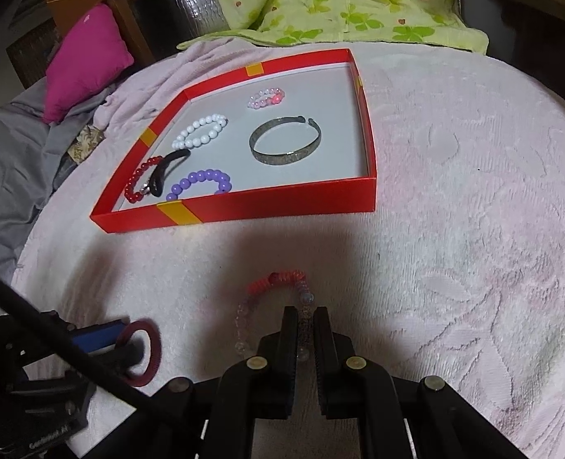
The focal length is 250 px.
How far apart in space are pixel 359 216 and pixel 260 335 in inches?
3.65

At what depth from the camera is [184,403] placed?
0.057m

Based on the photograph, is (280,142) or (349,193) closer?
(349,193)

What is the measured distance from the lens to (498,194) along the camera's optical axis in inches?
5.36

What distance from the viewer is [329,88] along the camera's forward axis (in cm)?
25.7

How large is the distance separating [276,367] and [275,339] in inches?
0.75

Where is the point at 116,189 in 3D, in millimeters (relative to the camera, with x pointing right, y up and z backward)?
(-190, 49, -243)

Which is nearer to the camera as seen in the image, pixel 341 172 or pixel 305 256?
pixel 305 256

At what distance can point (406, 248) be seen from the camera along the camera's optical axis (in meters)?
0.134

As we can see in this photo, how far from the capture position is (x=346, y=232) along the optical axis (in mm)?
151

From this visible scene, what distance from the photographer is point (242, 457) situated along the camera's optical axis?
0.040 m

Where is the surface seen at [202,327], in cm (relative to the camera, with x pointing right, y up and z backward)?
(-4.9, -5.8, -14.0)

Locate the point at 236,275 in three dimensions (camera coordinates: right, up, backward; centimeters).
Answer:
(-2.9, -2.8, -15.4)

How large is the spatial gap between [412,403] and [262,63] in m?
0.395

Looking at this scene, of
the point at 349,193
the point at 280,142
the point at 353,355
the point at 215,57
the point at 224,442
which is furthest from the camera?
the point at 215,57

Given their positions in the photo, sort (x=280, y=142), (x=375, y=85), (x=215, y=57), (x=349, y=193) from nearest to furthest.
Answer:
1. (x=349, y=193)
2. (x=280, y=142)
3. (x=375, y=85)
4. (x=215, y=57)

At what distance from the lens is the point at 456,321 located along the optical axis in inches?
4.03

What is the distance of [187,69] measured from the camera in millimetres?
417

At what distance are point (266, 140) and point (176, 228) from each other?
108mm

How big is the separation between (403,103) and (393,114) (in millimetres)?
28

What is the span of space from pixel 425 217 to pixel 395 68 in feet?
0.889

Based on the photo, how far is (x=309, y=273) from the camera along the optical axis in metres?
0.142

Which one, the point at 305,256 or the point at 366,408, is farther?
the point at 305,256
